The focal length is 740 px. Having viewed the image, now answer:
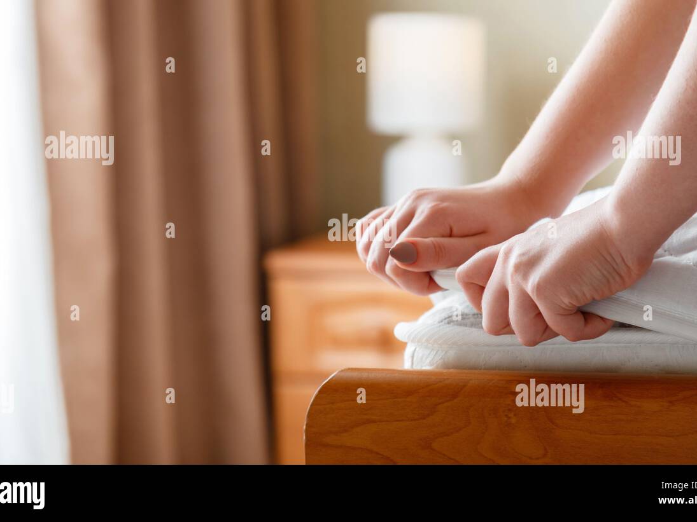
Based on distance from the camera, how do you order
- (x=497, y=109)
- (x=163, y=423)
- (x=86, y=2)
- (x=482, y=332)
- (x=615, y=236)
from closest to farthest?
(x=615, y=236) → (x=482, y=332) → (x=86, y=2) → (x=163, y=423) → (x=497, y=109)

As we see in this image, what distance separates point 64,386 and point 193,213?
55 centimetres

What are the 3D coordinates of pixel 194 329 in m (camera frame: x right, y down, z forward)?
(-0.37, 0.17, 1.81)

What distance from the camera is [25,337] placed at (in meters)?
1.35

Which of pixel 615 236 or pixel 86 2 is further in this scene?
pixel 86 2

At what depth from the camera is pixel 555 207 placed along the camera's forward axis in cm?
67

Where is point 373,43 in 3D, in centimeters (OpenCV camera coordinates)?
(6, -54, 183)

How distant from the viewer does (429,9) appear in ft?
6.95

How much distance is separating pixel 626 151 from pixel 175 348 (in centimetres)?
130

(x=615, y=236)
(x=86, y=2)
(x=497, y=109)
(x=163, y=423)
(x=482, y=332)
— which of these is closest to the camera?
(x=615, y=236)

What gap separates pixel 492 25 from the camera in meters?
2.09

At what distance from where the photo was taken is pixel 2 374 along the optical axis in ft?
4.31

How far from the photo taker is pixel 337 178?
2.23 metres

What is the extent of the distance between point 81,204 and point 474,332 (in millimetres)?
1055

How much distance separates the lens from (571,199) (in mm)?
696

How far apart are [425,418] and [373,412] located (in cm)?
4

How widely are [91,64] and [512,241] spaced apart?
111cm

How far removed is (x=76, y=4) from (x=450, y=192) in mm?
1010

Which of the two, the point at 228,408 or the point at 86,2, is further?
the point at 228,408

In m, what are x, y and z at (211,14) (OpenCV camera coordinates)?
(-0.32, -0.57, 1.72)

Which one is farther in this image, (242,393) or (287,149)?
(287,149)

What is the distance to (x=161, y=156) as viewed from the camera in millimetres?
1666

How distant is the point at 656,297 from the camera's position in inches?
19.6
